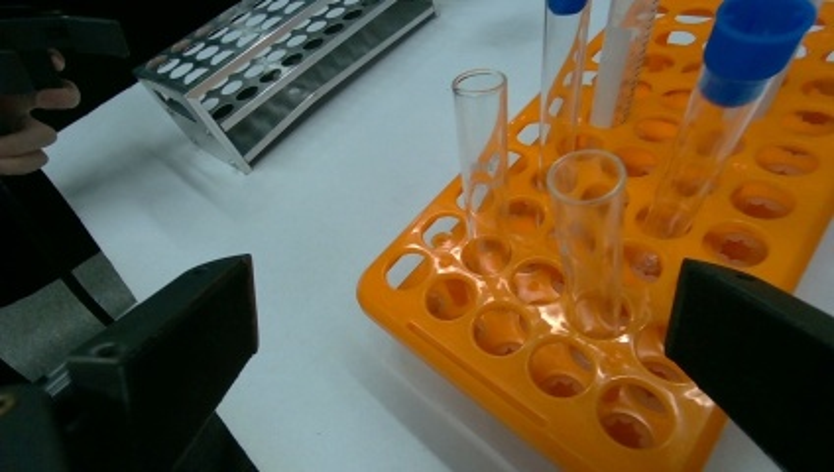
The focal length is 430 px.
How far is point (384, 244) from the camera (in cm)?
24.6
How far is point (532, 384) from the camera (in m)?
0.127
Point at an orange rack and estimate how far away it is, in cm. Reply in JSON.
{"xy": [598, 400], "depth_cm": 12.0}
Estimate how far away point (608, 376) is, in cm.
12.3
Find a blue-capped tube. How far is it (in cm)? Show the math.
Pixel: (559, 61)
Endpoints: (541, 92), (579, 95)
Size in the image = √((579 - 541)² + (95 - 92)²) = 38 px
Physical size ≈ 1.3 cm
Distance = focal length × physical size / size in the image = 430 × 1.3 / 38 = 14.7 cm
